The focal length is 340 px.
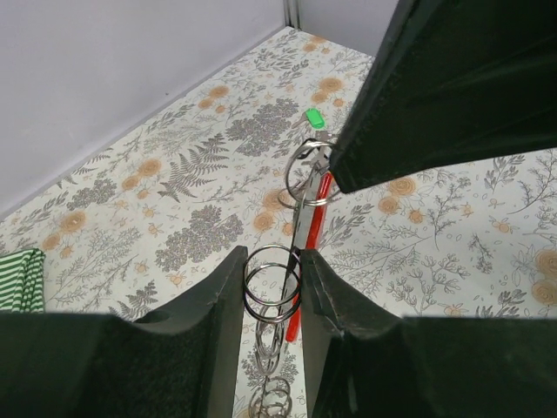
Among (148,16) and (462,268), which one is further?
(148,16)

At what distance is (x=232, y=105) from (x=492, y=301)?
523mm

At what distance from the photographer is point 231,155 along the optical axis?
569 mm

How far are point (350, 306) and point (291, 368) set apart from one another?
1.060 ft

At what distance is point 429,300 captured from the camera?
392 millimetres

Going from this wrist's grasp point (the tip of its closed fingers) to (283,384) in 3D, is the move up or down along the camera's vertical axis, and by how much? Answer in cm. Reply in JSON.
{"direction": "down", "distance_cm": 16.6}

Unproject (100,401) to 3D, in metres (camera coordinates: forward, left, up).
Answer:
(0.033, 0.018, -0.018)

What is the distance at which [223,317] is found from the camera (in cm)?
7.8

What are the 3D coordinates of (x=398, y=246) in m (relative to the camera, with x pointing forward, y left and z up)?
(0.435, -0.152, -0.043)

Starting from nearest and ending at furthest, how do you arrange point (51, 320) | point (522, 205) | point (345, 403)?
point (51, 320)
point (345, 403)
point (522, 205)

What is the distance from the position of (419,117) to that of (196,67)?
27.90 inches

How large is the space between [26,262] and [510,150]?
1.857ft

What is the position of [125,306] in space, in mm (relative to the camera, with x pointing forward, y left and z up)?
(438, 202, -122)

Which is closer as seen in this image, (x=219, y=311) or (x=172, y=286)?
(x=219, y=311)

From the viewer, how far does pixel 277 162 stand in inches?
21.50

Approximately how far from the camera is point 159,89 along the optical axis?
0.68 meters

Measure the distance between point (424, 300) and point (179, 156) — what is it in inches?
17.37

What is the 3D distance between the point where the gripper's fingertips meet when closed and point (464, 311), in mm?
326

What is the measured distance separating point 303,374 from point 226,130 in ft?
1.38

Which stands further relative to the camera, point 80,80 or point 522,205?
point 80,80

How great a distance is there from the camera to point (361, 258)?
0.43 metres

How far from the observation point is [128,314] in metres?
0.43

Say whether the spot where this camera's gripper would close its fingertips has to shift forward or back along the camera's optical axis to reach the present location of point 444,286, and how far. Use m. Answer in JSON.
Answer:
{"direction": "forward", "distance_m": 0.250}

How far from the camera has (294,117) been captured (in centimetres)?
60.2

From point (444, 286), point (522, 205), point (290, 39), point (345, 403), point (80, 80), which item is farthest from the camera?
point (290, 39)

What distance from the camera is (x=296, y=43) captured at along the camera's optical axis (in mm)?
739

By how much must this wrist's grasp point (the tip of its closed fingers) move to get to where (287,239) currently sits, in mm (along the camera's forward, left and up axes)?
(314, -13, -17)
